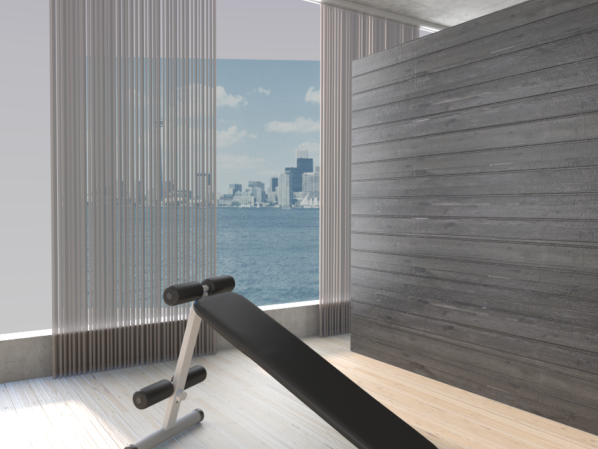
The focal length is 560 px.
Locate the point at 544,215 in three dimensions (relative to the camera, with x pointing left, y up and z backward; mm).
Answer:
(-1246, 46, -2827)

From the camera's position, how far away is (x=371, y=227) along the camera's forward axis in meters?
3.93

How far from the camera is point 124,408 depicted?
2956 mm

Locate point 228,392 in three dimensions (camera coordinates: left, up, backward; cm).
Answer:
(41, -97, -322)

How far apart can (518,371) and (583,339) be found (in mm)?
426

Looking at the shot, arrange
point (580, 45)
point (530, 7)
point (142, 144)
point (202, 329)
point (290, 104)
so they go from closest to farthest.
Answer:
point (580, 45) → point (530, 7) → point (142, 144) → point (202, 329) → point (290, 104)

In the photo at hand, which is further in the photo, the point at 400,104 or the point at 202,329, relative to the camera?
the point at 202,329

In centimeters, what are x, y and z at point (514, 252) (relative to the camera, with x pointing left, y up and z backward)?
(-115, -15, -298)

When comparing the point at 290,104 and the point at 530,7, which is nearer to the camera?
the point at 530,7

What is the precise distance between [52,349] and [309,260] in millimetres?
30154

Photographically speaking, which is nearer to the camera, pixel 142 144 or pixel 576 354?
pixel 576 354

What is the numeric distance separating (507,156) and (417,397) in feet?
4.66

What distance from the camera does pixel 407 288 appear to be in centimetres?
365

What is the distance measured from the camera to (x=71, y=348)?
11.6ft

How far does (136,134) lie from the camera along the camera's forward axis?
3688 millimetres

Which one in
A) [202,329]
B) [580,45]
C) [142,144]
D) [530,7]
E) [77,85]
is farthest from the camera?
[202,329]

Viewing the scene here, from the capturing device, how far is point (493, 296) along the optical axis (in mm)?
3093

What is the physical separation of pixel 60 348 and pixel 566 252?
2.95m

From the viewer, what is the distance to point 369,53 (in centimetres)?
483

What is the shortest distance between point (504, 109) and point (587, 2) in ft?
2.05

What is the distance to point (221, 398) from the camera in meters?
3.12

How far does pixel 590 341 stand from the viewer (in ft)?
8.66

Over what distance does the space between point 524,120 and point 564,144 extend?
27cm
